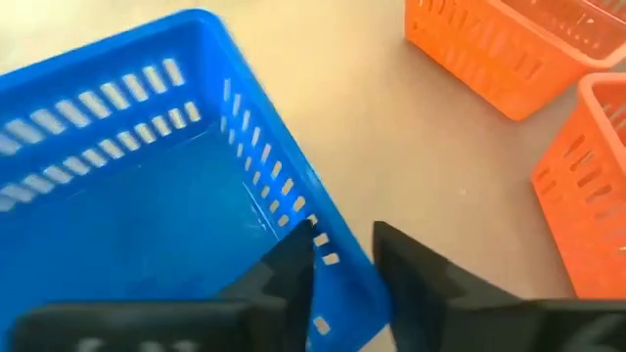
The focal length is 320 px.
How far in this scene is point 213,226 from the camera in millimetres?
143

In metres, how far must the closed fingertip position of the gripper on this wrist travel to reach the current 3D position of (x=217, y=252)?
0.06

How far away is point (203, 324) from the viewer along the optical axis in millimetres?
35

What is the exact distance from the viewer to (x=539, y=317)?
0.04 metres

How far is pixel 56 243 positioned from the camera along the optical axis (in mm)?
138

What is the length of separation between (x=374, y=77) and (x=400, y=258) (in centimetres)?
14.6

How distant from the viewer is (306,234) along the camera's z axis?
0.306 feet

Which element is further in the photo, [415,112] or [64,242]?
[415,112]

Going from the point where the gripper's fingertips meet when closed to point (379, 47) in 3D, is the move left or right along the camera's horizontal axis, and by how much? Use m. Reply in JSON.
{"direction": "right", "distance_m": 0.032}

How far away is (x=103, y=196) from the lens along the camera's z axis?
0.15 meters

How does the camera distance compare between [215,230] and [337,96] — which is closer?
[215,230]

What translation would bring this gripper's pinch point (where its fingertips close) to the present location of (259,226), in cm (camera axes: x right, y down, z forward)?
(-3.6, 0.3, 3.5)

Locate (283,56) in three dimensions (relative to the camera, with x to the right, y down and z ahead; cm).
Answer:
(-2.1, -7.8, 20.1)

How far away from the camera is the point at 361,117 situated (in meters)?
0.18

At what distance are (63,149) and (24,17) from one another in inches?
5.52

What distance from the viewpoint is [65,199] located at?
0.14m

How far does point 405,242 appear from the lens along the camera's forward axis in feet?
0.28

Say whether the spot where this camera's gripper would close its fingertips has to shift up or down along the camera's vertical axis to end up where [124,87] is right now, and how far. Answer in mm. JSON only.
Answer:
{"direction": "up", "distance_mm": 54}

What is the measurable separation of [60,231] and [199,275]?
6.7cm

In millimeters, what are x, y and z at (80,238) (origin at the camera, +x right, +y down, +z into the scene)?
(-105, 26, 139)

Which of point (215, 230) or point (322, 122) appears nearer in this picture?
point (215, 230)

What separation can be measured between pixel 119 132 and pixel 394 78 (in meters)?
0.15

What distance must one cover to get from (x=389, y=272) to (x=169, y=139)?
0.12 m

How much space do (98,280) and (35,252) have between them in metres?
0.03

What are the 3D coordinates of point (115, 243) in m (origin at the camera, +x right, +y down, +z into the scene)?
(-0.088, 0.029, 0.139)
